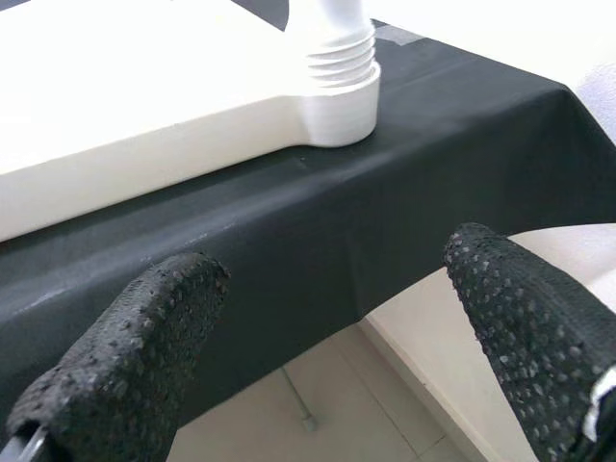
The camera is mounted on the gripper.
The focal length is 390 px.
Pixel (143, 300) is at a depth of 7 cm.
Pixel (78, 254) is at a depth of 19 cm.
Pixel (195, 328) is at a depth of 9 cm.
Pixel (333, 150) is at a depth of 23 cm.
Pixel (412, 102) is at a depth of 27 cm.
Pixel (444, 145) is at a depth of 23 cm.
